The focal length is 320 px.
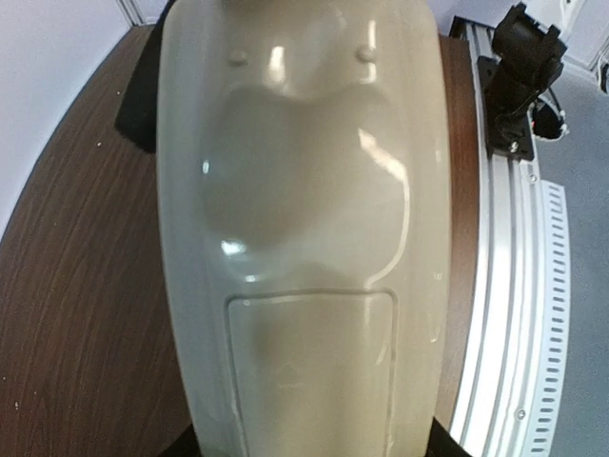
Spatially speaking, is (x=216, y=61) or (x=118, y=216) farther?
(x=118, y=216)

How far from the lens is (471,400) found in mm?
259

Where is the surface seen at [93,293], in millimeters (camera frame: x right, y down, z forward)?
(-267, 68, 324)

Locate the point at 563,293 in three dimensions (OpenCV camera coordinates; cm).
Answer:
(28.4, 6.3, 28.3)

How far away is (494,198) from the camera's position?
0.331 meters

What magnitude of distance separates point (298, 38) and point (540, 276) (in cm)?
36.2

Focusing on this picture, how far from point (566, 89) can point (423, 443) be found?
60.3cm

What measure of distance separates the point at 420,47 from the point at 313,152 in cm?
3.3

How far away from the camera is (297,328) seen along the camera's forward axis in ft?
0.171

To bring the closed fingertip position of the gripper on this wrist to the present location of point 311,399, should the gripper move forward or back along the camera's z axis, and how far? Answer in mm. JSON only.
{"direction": "back", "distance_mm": 40}

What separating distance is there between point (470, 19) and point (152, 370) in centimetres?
72.8

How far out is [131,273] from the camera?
1.082 ft

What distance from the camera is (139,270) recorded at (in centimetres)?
33.1

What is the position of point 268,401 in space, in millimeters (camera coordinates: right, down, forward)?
(-8, 30, 53)

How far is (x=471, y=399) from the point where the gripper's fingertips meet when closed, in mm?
249

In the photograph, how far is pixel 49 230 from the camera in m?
0.362

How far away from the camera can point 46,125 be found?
440 mm

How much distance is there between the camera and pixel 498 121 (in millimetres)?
356

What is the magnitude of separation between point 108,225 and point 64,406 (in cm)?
24.2

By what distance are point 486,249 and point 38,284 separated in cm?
57.7

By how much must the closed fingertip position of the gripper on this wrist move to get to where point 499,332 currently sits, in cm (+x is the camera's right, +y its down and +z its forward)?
(18.8, 4.3, 18.6)

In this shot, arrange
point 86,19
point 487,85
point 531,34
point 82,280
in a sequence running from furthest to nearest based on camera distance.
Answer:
point 86,19 > point 487,85 > point 82,280 > point 531,34

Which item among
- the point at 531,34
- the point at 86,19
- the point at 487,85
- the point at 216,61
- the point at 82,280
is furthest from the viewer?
the point at 86,19

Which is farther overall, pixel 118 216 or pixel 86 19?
pixel 86 19

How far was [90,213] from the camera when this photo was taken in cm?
36.5

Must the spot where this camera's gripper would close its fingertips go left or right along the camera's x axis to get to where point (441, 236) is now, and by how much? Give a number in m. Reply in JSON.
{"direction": "right", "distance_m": 0.024}

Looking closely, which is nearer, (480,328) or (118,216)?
(480,328)
